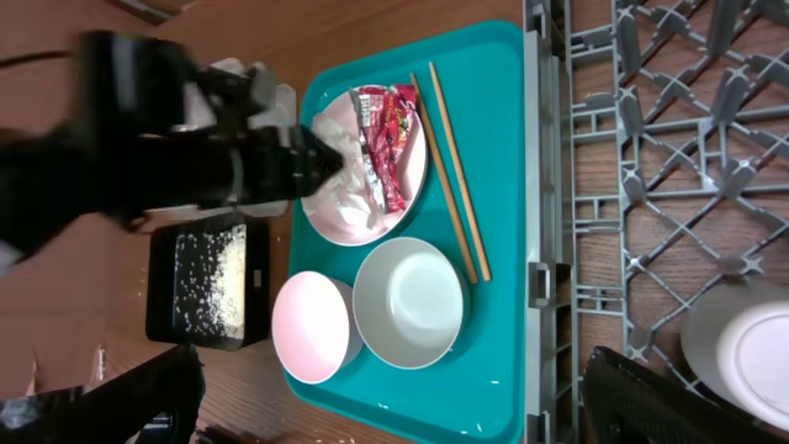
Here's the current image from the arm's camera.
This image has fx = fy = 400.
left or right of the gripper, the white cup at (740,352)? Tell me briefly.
For the white cup at (740,352), it's right.

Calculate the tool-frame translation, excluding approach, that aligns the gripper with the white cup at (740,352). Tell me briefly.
You'd move 157 millimeters to the right and 57 millimeters down.

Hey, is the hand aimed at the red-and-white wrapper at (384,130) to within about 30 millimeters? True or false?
true

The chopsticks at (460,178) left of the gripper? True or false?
false

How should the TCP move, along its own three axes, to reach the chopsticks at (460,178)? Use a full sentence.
Move the gripper 67 millimeters to the right, 56 millimeters down and 309 millimeters forward.

